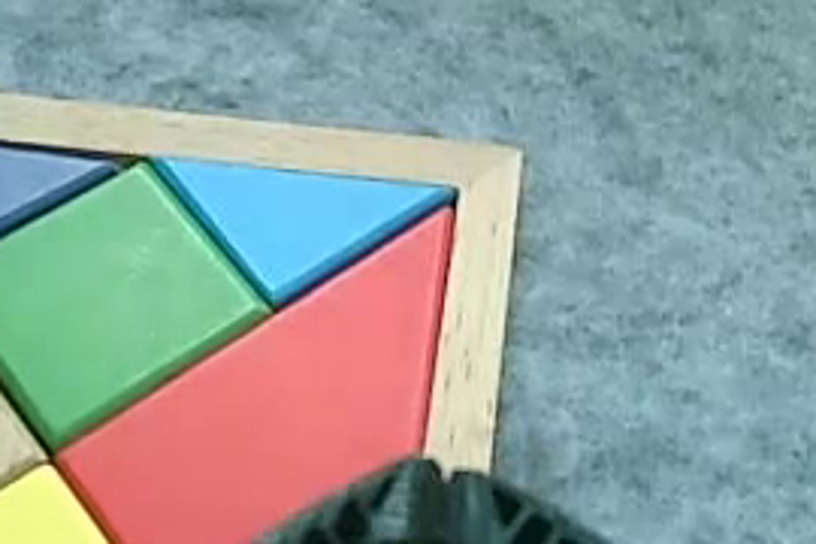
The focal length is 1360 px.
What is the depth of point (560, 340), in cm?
20.7
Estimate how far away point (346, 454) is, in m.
0.185
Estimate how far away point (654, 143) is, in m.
0.230
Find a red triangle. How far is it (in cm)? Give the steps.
Pixel: (306, 406)
Edge pixels: (108, 534), (437, 324)
Size in the image = sqrt((437 - 108)^2 + (534 - 324)^2) = 390 px
Physical size: about 5.3 cm
Depth = focal length * physical size / size in the image = 1360 * 5.3 / 390 = 18.5 cm
